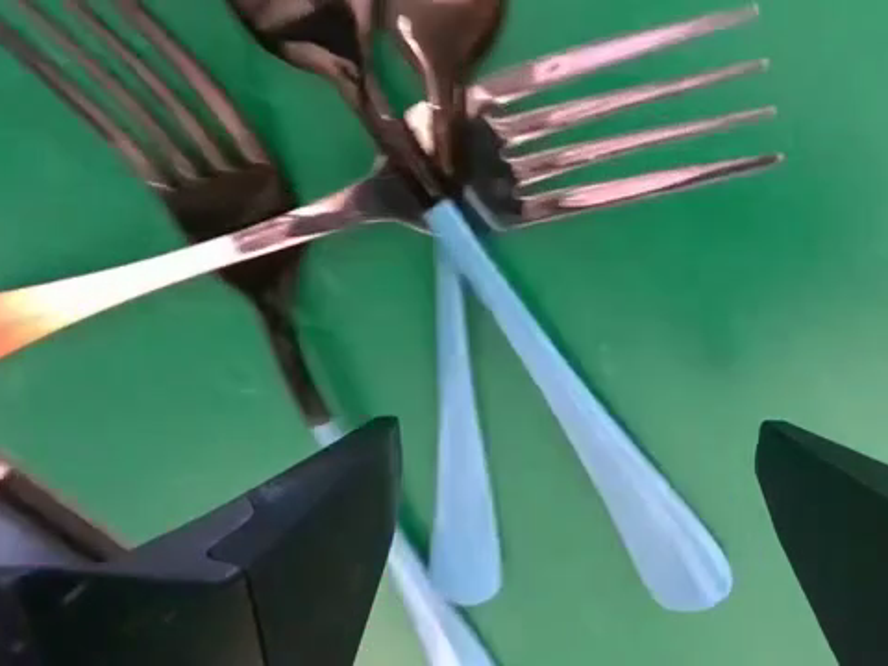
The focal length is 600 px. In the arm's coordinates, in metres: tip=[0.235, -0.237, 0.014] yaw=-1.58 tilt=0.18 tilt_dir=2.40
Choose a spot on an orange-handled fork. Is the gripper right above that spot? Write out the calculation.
Orange-handled fork: pixel (58, 304)
Spot straight below the gripper: (586, 382)
Offset right in the image ≈ -0.126 m
Offset up in the image ≈ 0.010 m
Image right, in the arm's axes = (cos(yaw), sin(yaw)) = (cos(-1.58), sin(-1.58)) = (-0.009, -1.000)
Image up, in the arm's axes = (-sin(yaw), cos(yaw)) = (1.000, -0.009)
Move = offset right × image right + offset up × image up = -0.126 × (-0.009, -1.000) + 0.010 × (1.000, -0.009) = (0.011, 0.126) m
Target = tip + move = (0.235, -0.237) + (0.011, 0.126) = (0.246, -0.111) m
Length of the move = √(0.011² + 0.126²) = 0.126 m
Lined up (within 0.02 m)? 0.126 ≥ 0.02, so no
